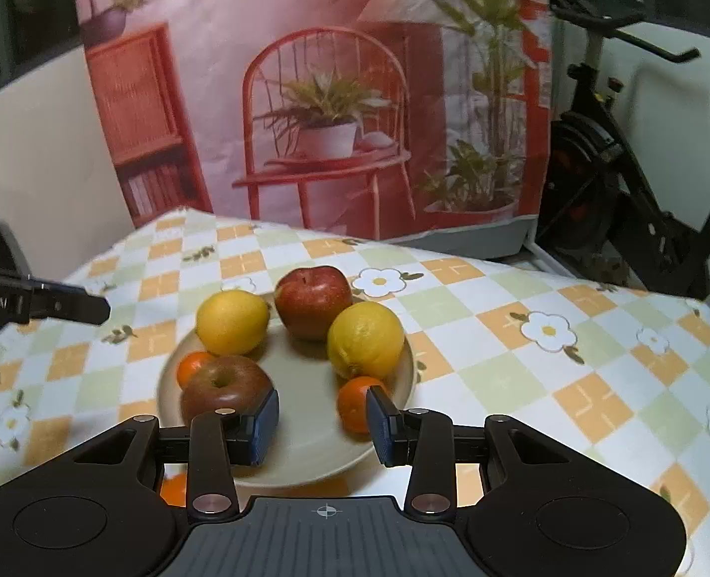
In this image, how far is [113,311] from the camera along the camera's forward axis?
1.247 ft

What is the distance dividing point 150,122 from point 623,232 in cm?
133.7

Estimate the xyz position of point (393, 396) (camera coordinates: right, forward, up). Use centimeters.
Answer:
(2.7, 24.6, -7.3)

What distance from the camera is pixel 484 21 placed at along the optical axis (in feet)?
2.528

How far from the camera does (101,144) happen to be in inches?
35.64

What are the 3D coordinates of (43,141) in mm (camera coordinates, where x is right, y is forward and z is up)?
(-981, 811, 499)

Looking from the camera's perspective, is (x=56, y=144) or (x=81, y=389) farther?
(x=56, y=144)

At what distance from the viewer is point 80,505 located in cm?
4.3

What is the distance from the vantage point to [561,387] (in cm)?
25.3

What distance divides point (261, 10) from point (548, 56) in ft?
2.704

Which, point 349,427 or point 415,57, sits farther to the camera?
point 415,57

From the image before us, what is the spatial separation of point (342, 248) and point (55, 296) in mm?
341

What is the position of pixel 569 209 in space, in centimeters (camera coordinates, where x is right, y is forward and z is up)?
(73.6, 110.2, 27.7)

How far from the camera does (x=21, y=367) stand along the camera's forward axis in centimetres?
29.9

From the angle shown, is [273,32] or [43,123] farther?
[43,123]

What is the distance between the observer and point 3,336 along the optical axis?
1.150ft

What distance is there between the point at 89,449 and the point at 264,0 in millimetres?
890

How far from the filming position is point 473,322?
1.074 ft

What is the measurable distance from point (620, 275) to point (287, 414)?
1306 mm

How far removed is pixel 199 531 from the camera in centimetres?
4.5

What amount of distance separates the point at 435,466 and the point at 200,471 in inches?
1.88

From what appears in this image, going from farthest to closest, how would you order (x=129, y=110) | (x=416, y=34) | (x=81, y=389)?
1. (x=416, y=34)
2. (x=129, y=110)
3. (x=81, y=389)

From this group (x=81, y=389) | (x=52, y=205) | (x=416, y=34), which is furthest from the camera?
(x=52, y=205)
